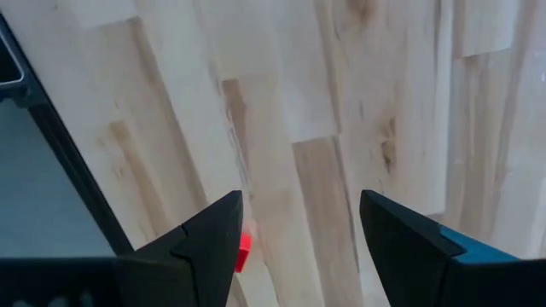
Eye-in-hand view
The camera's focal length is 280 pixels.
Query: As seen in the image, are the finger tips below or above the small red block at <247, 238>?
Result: above
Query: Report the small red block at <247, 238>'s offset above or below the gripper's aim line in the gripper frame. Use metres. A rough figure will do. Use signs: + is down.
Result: 0.12
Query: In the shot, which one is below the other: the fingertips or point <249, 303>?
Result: point <249, 303>
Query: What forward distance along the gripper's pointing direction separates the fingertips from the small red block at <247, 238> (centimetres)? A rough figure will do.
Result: 13
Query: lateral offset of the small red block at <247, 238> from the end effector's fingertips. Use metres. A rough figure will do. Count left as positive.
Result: 0.04
